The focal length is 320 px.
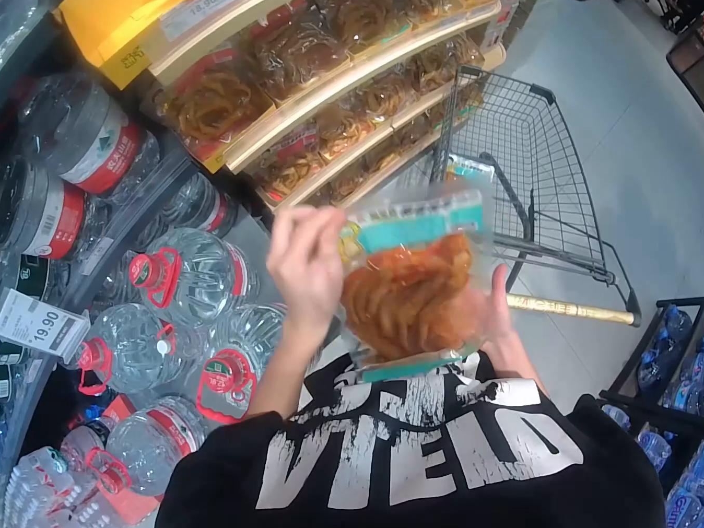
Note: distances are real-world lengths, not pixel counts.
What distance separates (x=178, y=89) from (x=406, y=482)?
62.3 cm

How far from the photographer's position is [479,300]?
39.5cm

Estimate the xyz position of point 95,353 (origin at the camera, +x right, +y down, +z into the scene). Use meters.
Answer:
(-0.550, 0.174, 0.505)

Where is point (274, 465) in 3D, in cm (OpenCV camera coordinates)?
(-7.2, 17.8, 24.2)

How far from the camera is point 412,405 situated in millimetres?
325

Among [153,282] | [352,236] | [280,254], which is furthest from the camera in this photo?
[153,282]

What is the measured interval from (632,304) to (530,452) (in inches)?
23.21

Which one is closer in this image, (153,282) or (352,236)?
(352,236)

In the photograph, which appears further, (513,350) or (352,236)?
(513,350)

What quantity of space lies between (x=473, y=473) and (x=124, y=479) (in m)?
0.773

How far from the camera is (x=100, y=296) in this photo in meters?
0.783

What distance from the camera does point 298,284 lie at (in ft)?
0.911

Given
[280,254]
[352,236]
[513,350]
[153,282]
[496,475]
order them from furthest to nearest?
[153,282] → [513,350] → [352,236] → [280,254] → [496,475]

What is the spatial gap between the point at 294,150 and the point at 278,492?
80.4cm

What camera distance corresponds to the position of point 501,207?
1069 millimetres

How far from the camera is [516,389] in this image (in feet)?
1.012

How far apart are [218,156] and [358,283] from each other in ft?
1.347

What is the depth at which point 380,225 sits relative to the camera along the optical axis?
0.967ft

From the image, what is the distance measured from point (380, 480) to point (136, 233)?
614 millimetres

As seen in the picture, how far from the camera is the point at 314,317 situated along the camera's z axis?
29.8 centimetres

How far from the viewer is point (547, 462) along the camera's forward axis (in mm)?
183

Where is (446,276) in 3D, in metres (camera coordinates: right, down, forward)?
(0.098, 0.012, 0.324)

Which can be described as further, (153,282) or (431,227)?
(153,282)
